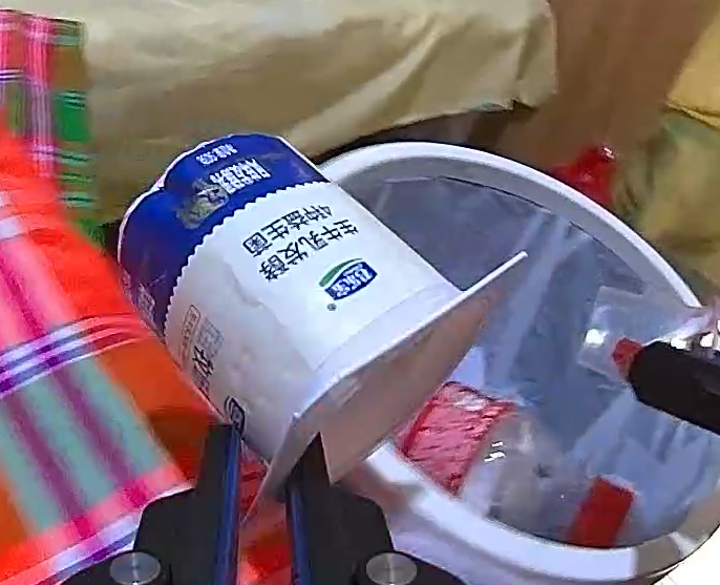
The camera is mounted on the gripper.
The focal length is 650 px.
If I'm looking through this camera, how far away is the spot at pixel (180, 580)?
78 millimeters

How far is the spot at pixel (154, 159) from where the picture was taken?
596 millimeters

From this vantage point, how far off is the spot at pixel (702, 521)?
221 millimeters

Depth-wise, the spot at pixel (262, 277) or the spot at pixel (447, 440): which comes first?
the spot at pixel (262, 277)

Can you tell how far the spot at pixel (232, 246) is from the camera?
112 millimeters

Calculate the distance from the spot at pixel (262, 277) to the spot at pixel (150, 254).
27 millimeters

